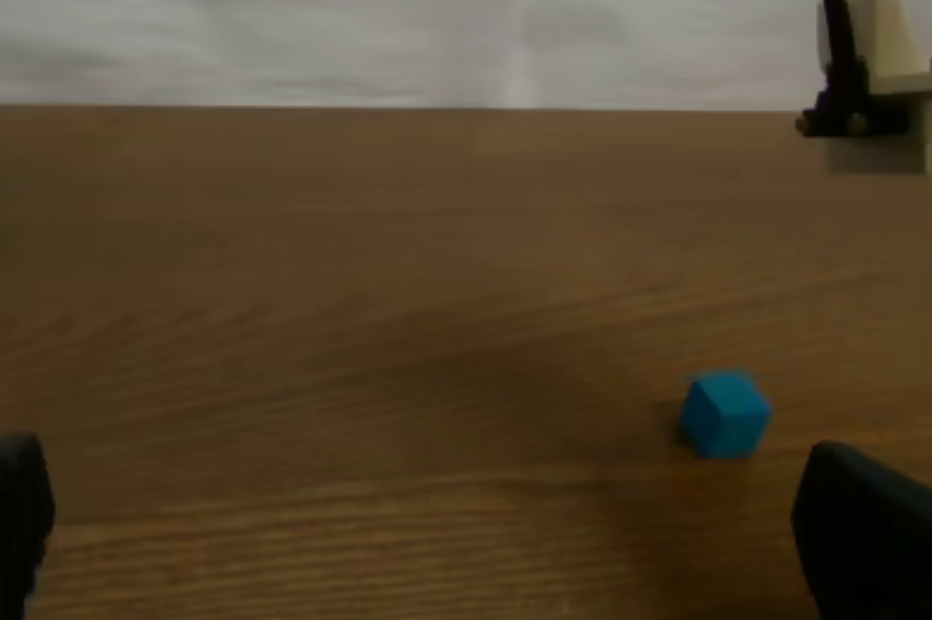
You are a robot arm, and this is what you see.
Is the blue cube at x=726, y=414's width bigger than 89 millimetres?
no
